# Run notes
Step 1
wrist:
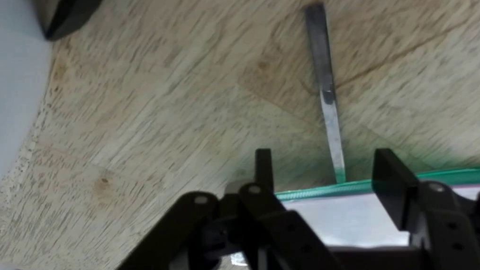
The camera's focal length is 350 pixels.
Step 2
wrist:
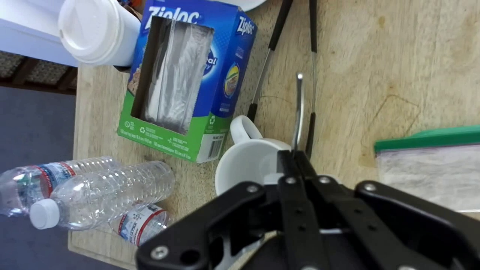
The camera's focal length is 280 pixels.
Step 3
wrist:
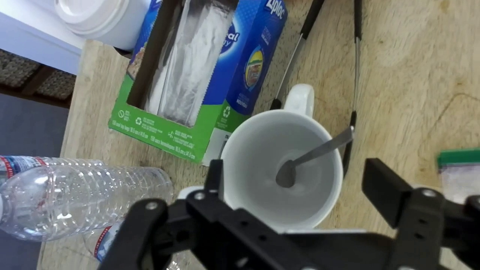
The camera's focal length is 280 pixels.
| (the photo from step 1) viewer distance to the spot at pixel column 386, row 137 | 0.170 m |
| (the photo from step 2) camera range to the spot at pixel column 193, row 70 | 0.359 m |
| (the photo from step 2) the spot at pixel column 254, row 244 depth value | 0.121 m |
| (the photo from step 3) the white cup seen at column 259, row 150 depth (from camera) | 0.236 m |
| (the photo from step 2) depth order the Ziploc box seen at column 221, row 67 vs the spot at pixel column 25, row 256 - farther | The spot at pixel column 25, row 256 |
